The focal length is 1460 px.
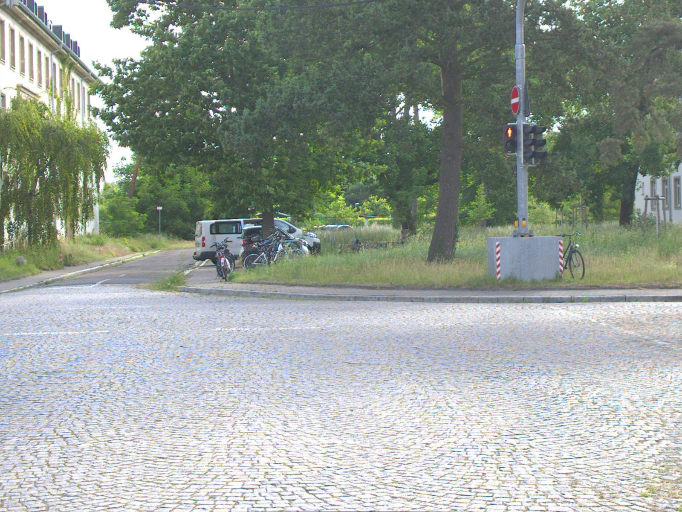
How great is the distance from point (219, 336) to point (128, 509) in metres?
11.9

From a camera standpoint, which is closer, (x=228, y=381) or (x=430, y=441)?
(x=430, y=441)

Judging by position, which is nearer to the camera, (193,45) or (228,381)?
(228,381)

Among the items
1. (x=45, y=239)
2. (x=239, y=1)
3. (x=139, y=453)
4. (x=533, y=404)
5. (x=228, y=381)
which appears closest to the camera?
(x=139, y=453)

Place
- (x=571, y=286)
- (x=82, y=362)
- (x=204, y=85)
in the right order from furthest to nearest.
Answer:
(x=204, y=85) → (x=571, y=286) → (x=82, y=362)

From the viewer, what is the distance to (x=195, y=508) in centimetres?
772

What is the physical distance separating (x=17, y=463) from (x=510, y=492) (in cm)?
324

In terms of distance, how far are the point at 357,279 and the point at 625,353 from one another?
17.0 m

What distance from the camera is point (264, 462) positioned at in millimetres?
9162

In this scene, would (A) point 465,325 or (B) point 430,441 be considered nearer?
(B) point 430,441

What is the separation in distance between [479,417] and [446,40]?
28.5 m

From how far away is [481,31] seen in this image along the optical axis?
38677 millimetres

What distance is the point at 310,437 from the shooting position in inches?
407

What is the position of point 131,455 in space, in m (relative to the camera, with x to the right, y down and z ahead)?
(-1.38, 1.29, 9.59)

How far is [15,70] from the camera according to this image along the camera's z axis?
66.7 meters

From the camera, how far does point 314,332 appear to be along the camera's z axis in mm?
20275

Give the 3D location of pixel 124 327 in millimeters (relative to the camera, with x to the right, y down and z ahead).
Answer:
(-3170, 1032, 21407)

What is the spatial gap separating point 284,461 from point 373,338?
9.77 m

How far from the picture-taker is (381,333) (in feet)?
64.5

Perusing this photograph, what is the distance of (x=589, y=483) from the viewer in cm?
853

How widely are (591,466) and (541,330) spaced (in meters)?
10.6

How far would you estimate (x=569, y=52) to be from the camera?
33231 millimetres

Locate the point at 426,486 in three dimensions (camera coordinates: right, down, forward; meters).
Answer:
(0.50, 1.32, 8.44)
